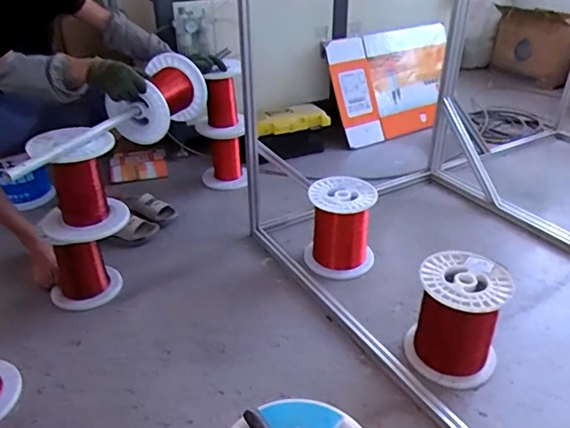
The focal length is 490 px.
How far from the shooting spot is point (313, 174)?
2.17 metres

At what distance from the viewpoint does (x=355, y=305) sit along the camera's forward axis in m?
1.36

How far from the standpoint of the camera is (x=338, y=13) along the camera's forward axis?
6.600ft

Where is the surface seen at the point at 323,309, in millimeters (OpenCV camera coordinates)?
(103, 254, 1294)

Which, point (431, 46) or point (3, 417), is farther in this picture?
point (431, 46)

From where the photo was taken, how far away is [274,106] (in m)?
2.19

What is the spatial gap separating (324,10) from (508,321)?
52.98 inches

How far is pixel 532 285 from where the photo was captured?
54.56 inches

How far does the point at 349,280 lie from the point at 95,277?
0.71 meters

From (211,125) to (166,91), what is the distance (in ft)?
0.87

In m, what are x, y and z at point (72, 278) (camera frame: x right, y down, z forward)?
(-0.584, 0.177, 1.338)

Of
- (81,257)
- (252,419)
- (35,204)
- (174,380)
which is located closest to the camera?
(252,419)

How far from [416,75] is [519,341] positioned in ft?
4.88

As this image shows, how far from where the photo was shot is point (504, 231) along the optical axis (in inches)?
62.98

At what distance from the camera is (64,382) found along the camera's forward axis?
1133mm

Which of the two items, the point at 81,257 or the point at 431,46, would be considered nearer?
the point at 81,257

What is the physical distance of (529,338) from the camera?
122.8 centimetres

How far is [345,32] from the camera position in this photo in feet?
6.90

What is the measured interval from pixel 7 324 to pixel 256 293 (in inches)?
26.26

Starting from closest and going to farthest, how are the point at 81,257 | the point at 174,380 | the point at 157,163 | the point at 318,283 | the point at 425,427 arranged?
the point at 425,427, the point at 174,380, the point at 81,257, the point at 318,283, the point at 157,163

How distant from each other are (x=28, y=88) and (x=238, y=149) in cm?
74.3

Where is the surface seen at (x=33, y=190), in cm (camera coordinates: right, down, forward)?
(-90.5, -8.4, 175.5)

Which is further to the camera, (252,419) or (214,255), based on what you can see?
(214,255)
